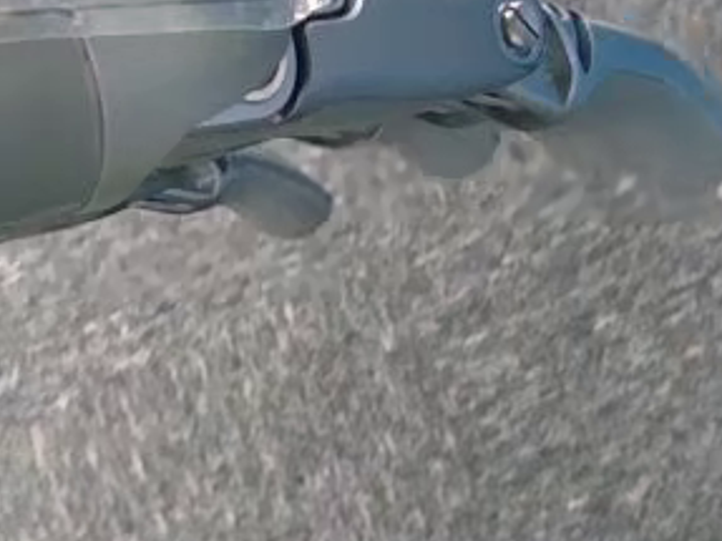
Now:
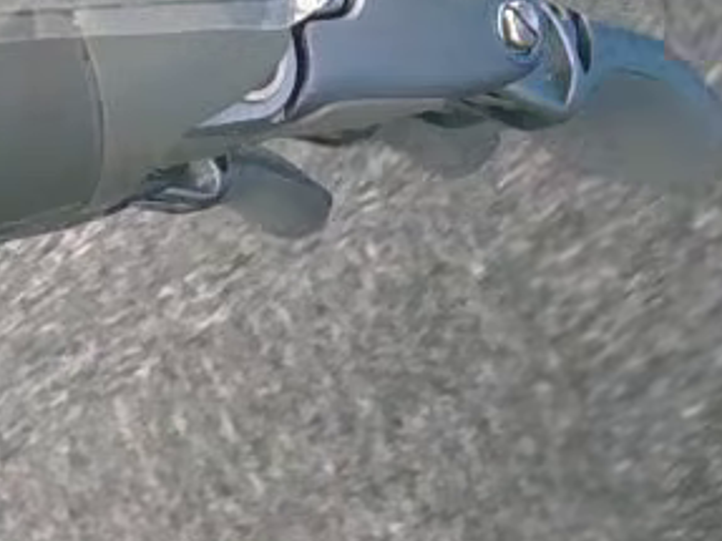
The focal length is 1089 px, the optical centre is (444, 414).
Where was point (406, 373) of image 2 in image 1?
[311, 434]
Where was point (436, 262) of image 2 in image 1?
[349, 331]
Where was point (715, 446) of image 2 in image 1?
[594, 539]
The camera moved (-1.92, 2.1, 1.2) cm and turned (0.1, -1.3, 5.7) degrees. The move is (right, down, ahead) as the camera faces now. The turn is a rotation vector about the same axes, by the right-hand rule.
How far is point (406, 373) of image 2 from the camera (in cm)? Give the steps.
In image 1: (311, 434)
Lens distortion: small
Corrected for the turn = (311, 434) rotated by (-0.1, 1.3, -5.7) degrees = (339, 448)
Disparity in y = 448 - 373 = 75 px
Pixels from centre = 448 - 414 = 34 px
Depth = (focal length × move down - pixels from centre × move ahead) / disparity = (1089 × 2.1 - 34 × 1.2) / 75 = (2286.9 - 40.8) / 75 = 2246.1 / 75 = 29.9 cm
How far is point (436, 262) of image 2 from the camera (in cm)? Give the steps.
In image 1: (349, 331)
Lens distortion: small
Corrected for the turn = (349, 331) rotated by (-0.1, 1.3, -5.7) degrees = (366, 342)
Disparity in y = 342 - 262 = 80 px
Pixels from centre = 342 - 414 = -72 px
Depth = (focal length × move down - pixels from centre × move ahead) / disparity = (1089 × 2.1 - (-72) × 1.2) / 80 = (2286.9 - (-86.4)) / 80 = 2373.3 / 80 = 29.7 cm
